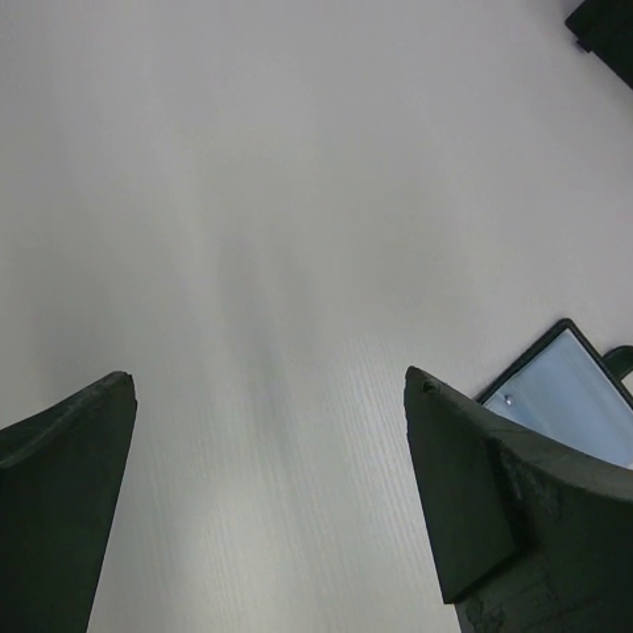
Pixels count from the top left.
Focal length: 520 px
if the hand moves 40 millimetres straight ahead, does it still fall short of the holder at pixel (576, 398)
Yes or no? Yes
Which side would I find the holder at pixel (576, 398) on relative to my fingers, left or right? Right
